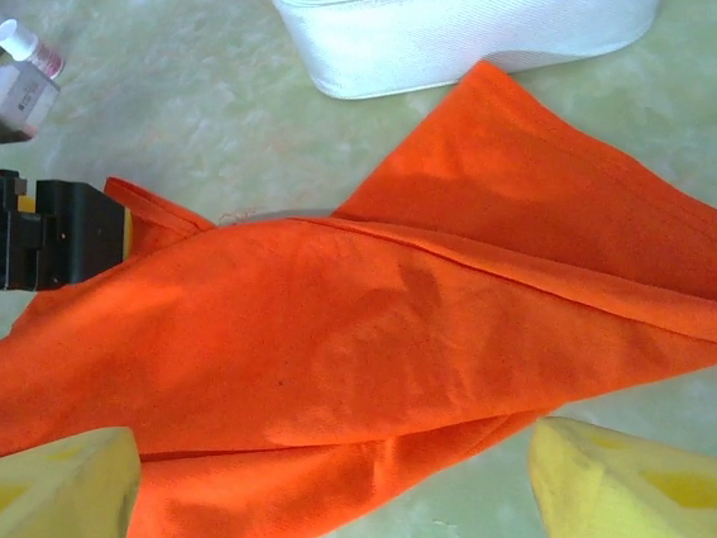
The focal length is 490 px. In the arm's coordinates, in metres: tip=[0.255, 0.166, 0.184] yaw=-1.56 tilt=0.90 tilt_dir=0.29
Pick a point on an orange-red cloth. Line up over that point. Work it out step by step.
Orange-red cloth: at (333, 317)
Going straight down, the gripper lands at: (444, 459)
Gap right in the image ≈ -0.050 m
Gap up in the image ≈ 0.073 m
Image right, in the arm's axes = (cos(yaw), sin(yaw)) = (cos(-1.56), sin(-1.56)) = (0.011, -1.000)
Image up, in the arm's axes = (-sin(yaw), cos(yaw)) = (1.000, 0.011)
Move = gap right * image right + gap up * image up = -0.050 * (0.011, -1.000) + 0.073 * (1.000, 0.011) = (0.072, 0.051) m
New position = tip + move = (0.255, 0.166) + (0.072, 0.051) = (0.327, 0.217) m
Distance to move = sqrt(0.072^2 + 0.051^2) = 0.088 m
Lined up to begin with (within 0.02 m)? 0.088 >= 0.02, so no
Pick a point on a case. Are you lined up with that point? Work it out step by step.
Case: at (459, 14)
Going straight down, the gripper lands at: (444, 459)
Gap right in the image ≈ 0.040 m
Gap up in the image ≈ 0.219 m
Image right, in the arm's axes = (cos(yaw), sin(yaw)) = (cos(-1.56), sin(-1.56)) = (0.011, -1.000)
Image up, in the arm's axes = (-sin(yaw), cos(yaw)) = (1.000, 0.011)
Move = gap right * image right + gap up * image up = 0.040 * (0.011, -1.000) + 0.219 * (1.000, 0.011) = (0.219, -0.038) m
New position = tip + move = (0.255, 0.166) + (0.219, -0.038) = (0.474, 0.128) m
Distance to move = sqrt(0.219^2 + (-0.038)^2) = 0.222 m
Lined up (within 0.02 m)? 0.222 >= 0.02, so no
